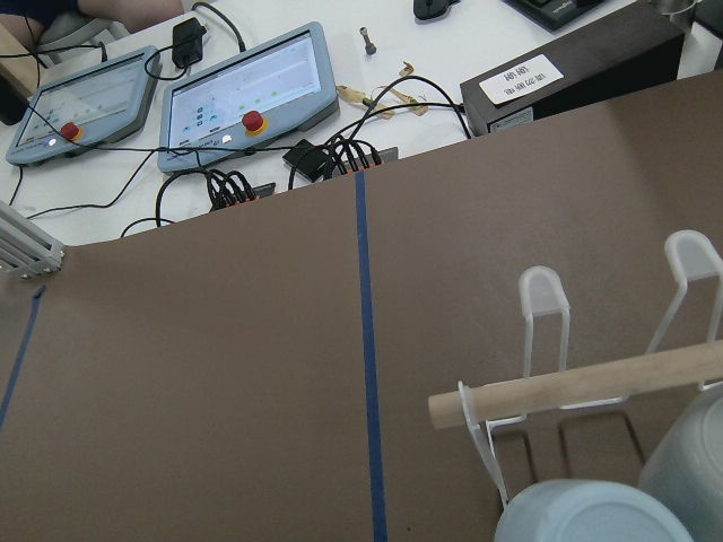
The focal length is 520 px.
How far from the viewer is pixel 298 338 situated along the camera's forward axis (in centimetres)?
46.6

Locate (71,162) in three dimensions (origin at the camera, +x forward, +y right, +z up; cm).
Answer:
(93.9, -52.4, 19.3)

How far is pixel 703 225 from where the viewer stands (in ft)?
1.31

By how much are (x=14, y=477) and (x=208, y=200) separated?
416 millimetres

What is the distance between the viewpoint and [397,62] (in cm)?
78.3

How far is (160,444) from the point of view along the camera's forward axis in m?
0.46

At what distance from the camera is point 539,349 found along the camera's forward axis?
39.1 centimetres

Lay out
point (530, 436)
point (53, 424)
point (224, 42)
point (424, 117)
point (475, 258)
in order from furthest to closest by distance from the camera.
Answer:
point (224, 42), point (424, 117), point (53, 424), point (475, 258), point (530, 436)

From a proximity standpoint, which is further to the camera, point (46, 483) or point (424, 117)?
point (424, 117)

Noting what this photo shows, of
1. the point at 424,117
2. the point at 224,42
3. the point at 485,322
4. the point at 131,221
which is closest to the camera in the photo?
the point at 485,322

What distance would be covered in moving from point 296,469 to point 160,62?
883mm

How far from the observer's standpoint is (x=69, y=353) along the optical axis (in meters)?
0.55

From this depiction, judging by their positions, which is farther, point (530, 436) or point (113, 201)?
point (113, 201)

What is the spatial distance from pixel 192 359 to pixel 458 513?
0.909 ft

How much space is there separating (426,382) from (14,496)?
39.6 centimetres

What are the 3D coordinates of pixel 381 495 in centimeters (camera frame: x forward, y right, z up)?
(37.4, 1.3, -16.2)

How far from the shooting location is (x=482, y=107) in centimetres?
58.7

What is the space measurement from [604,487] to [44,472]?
0.49 meters

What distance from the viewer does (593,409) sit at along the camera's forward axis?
35.3cm

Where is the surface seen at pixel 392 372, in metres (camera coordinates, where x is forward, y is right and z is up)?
(0.420, 0.024, -0.083)

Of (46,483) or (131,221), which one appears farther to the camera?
(131,221)

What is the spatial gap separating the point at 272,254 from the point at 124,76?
0.68 metres

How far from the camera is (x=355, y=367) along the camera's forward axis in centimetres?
43.3
